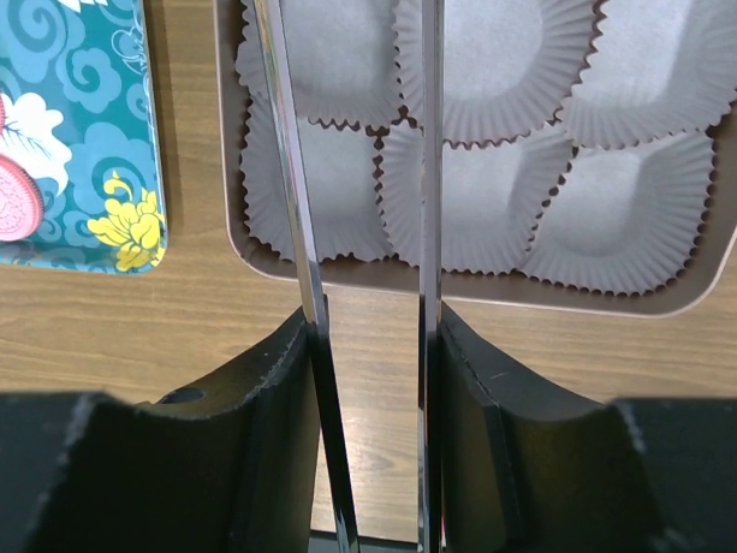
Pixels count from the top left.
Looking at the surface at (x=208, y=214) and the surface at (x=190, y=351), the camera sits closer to the surface at (x=208, y=214).
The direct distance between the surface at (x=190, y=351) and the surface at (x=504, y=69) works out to 22 cm.
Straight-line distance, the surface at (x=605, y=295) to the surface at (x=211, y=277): 19 cm.
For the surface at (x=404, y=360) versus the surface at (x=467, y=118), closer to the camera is the surface at (x=467, y=118).
